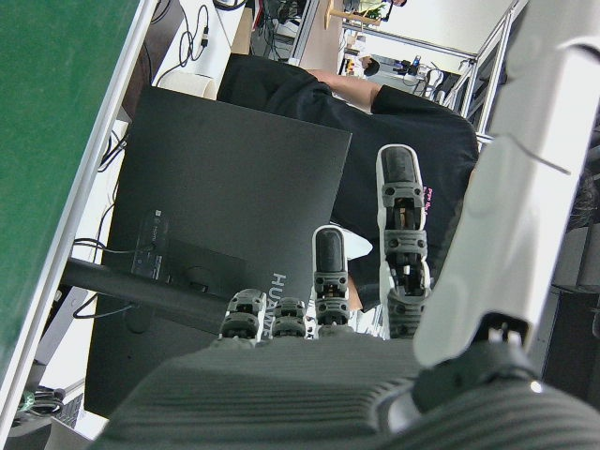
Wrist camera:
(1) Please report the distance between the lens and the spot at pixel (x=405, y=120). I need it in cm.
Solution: 120.6
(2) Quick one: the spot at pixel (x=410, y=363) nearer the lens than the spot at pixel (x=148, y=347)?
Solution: Yes.
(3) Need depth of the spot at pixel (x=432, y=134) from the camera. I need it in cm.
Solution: 116.8
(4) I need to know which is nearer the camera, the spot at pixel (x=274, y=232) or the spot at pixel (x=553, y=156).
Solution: spot at pixel (x=553, y=156)
